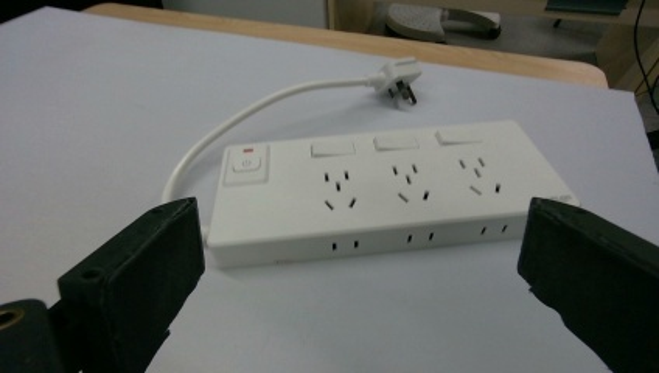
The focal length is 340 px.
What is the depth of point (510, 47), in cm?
178.0
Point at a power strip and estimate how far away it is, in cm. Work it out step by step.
Location: (367, 193)
Edge pixels: (215, 208), (558, 176)
Size in pixels = sqrt((558 - 215)**2 + (208 - 176)**2) = 344 px
Real size ~ 21.0 cm
Distance = focal length * real size / size in pixels = 340 * 21.0 / 344 = 20.8 cm
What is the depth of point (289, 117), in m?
0.306
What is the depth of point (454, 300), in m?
0.180
